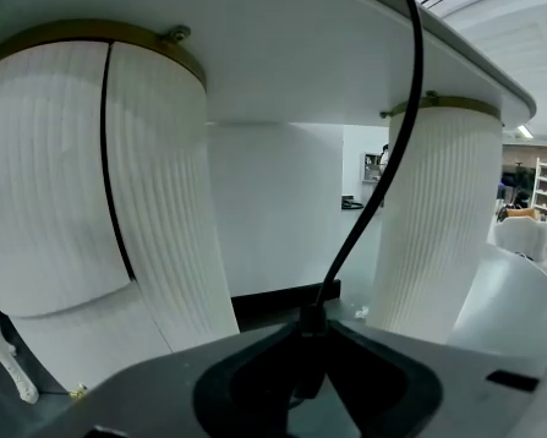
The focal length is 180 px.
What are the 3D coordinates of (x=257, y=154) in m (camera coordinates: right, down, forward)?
(-0.056, -0.216, 0.615)

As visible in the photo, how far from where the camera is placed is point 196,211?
0.833ft

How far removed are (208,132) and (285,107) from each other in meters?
0.27

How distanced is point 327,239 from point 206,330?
22.74 inches

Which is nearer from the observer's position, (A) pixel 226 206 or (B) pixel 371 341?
(B) pixel 371 341

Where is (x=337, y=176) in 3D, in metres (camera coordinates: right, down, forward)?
(0.239, -0.165, 0.671)

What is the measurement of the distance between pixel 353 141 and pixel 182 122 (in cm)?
376.7

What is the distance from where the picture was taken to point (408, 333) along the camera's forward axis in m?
0.35

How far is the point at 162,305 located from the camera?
18.4 cm

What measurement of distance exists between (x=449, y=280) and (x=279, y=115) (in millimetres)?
624

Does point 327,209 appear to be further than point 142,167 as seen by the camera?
Yes

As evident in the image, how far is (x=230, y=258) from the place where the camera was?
680 mm

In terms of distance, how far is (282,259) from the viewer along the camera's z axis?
711 mm

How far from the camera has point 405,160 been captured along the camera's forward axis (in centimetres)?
32.5

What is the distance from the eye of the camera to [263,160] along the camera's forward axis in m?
0.62

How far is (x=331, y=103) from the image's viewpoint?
39.2cm

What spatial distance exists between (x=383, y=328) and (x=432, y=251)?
0.898 ft

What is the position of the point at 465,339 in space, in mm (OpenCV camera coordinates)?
(787, 505, 425)

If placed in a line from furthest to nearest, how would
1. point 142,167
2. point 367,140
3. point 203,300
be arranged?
point 367,140 → point 203,300 → point 142,167

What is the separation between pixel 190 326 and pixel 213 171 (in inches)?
19.38

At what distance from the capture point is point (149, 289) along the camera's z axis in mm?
172

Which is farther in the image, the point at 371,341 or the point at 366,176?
the point at 366,176

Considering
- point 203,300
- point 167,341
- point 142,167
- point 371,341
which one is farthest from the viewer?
point 203,300
